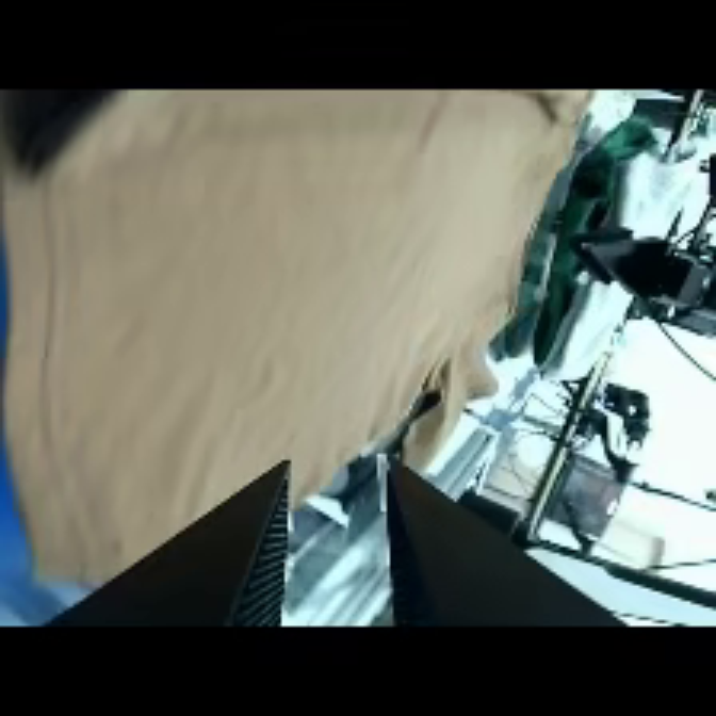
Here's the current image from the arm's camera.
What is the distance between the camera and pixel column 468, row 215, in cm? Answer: 52.5 cm
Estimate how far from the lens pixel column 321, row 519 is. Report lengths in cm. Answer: 53.3 cm
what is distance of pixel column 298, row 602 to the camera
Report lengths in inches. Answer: 21.4 in
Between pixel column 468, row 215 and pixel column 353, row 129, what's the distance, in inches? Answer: 8.5 in
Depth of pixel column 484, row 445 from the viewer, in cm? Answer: 100.0 cm
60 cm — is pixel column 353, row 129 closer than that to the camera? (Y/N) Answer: Y
